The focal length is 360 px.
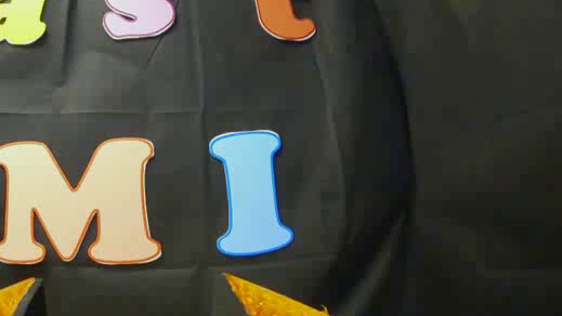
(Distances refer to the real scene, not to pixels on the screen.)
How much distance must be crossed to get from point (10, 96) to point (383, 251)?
101.8cm

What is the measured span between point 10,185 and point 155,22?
0.58 meters

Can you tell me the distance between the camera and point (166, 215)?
26.79 inches

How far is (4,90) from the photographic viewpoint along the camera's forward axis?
1.913 feet

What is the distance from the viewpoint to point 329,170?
82.0cm

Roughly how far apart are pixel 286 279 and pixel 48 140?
0.64 m

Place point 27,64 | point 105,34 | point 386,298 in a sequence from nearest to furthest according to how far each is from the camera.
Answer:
point 27,64, point 105,34, point 386,298

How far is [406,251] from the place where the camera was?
88.7cm

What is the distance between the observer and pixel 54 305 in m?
0.57

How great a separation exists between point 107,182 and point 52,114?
21.8 cm

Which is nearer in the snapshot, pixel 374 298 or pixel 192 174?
pixel 192 174

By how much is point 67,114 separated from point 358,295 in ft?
2.86

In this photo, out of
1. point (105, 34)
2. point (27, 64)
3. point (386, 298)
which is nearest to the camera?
point (27, 64)

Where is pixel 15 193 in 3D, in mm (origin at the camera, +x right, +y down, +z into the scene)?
(-540, 102, 564)

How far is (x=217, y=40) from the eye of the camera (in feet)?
2.69

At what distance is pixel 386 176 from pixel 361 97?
238 millimetres

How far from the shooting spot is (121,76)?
0.71 metres

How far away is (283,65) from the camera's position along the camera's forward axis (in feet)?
2.83

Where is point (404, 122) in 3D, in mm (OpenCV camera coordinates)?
(374, -100, 975)

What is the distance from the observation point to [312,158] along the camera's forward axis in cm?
81.6

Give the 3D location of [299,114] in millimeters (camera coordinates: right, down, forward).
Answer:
(47, -116, 834)

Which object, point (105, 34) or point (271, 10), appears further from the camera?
point (271, 10)

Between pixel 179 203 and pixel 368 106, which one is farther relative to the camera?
pixel 368 106
